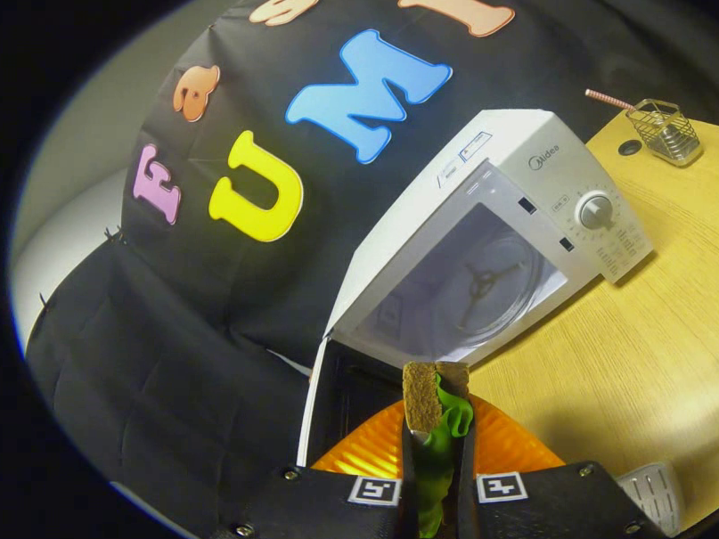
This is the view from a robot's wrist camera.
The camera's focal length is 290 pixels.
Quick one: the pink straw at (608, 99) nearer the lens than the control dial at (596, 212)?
no
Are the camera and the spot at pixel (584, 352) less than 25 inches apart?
yes
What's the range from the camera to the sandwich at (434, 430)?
The sandwich at (434, 430) lies at roughly 3.8 inches from the camera.
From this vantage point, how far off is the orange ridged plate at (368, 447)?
The camera depth at the orange ridged plate at (368, 447) is 3.5 inches.
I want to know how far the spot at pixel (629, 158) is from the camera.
The spot at pixel (629, 158) is at a depth of 12.5 inches.
